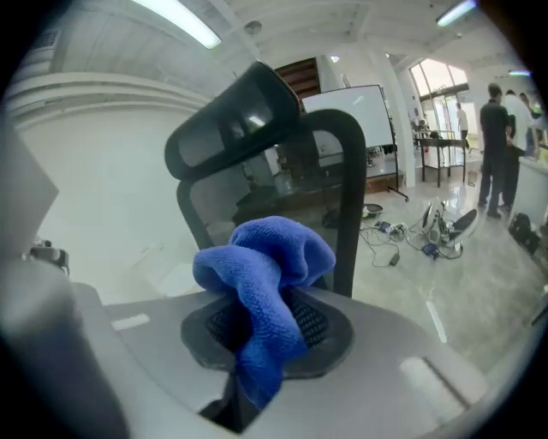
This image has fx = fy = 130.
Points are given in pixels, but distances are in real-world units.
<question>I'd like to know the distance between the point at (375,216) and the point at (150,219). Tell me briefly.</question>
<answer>Straight line: 2808 mm.</answer>
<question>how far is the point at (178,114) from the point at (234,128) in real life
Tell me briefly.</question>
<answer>Best guess: 2781 mm.</answer>
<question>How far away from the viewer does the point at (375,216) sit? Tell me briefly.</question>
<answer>1411 mm.</answer>
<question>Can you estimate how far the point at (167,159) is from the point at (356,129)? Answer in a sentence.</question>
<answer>It's about 450 mm.</answer>
